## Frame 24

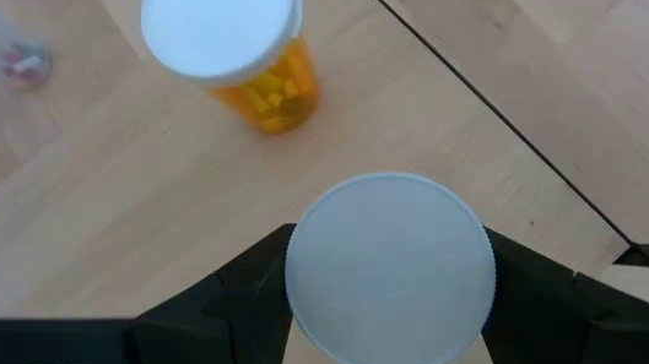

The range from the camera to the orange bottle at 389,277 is 8.7 cm.
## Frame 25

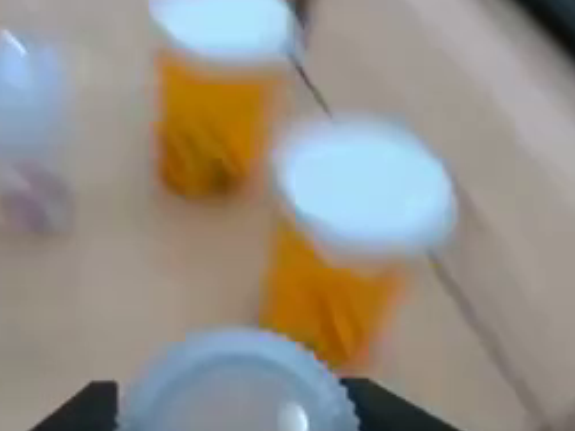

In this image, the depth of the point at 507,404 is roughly 24.1 cm.
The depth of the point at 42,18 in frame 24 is 25.8 cm.
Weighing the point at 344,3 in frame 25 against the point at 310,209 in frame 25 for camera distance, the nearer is the point at 310,209 in frame 25.
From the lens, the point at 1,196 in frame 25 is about 24.6 cm away.
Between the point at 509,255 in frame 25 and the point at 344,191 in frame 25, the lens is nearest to the point at 344,191 in frame 25.
